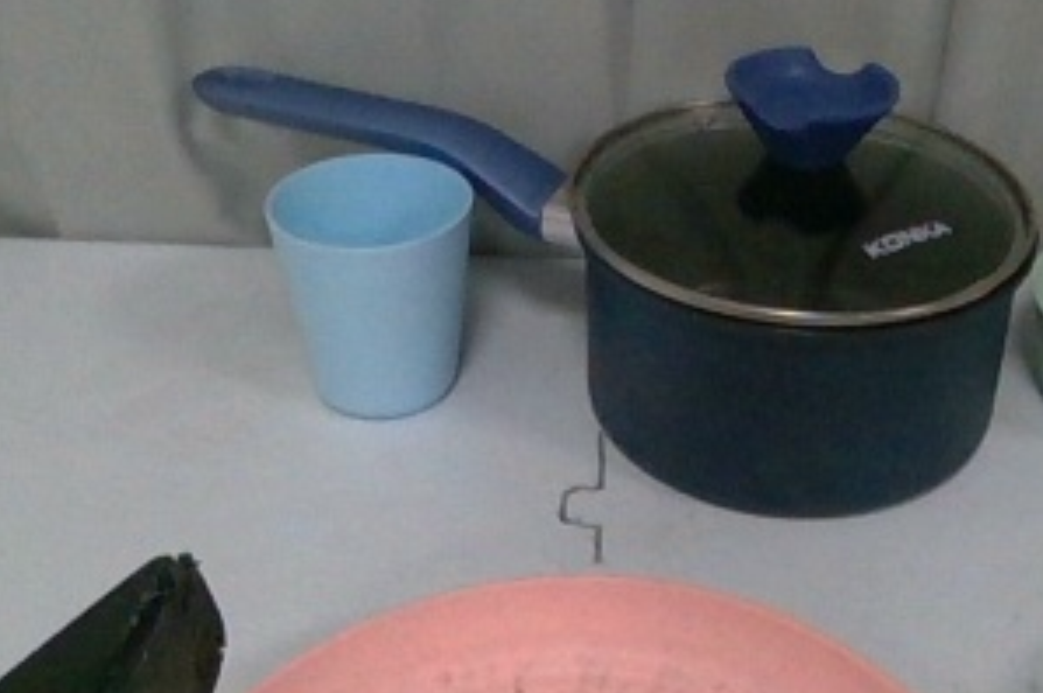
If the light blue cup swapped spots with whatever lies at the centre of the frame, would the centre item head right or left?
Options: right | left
left
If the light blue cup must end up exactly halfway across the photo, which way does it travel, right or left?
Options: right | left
right
